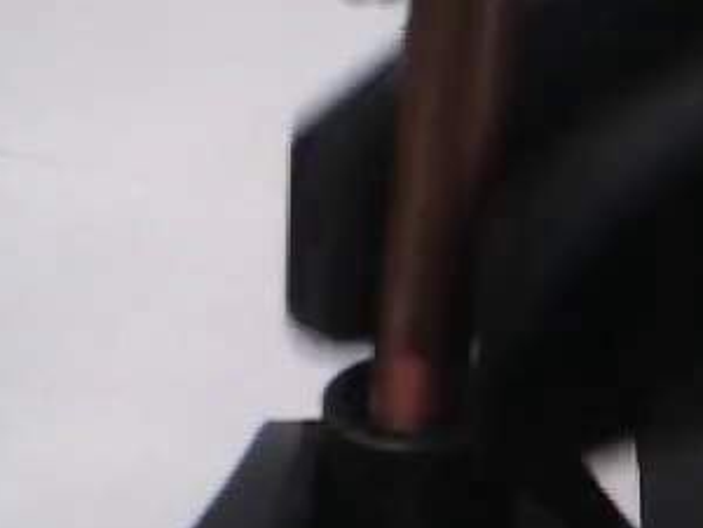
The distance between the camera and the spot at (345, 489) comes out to ten centimetres.
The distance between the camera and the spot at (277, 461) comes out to eleven centimetres.
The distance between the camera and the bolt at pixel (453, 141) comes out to nine centimetres.
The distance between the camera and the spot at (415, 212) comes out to ten centimetres.
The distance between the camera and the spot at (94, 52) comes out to seventy-three centimetres.
